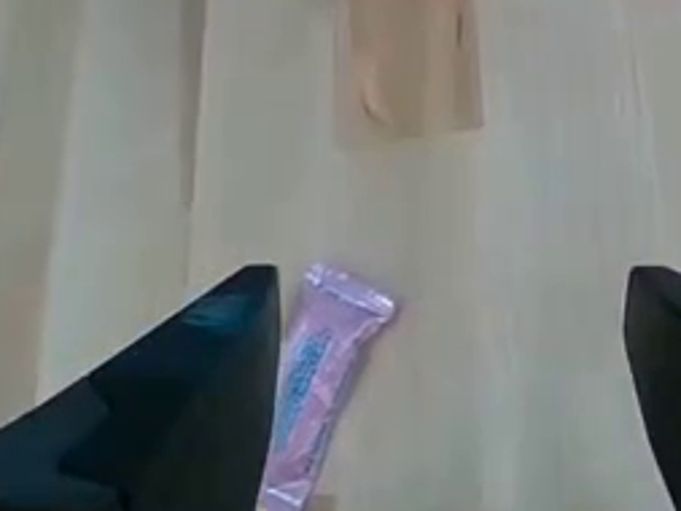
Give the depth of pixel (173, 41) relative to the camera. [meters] 0.276
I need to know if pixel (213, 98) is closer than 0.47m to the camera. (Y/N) Y
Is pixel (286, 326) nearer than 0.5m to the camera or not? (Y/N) Y
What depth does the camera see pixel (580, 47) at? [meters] 0.231
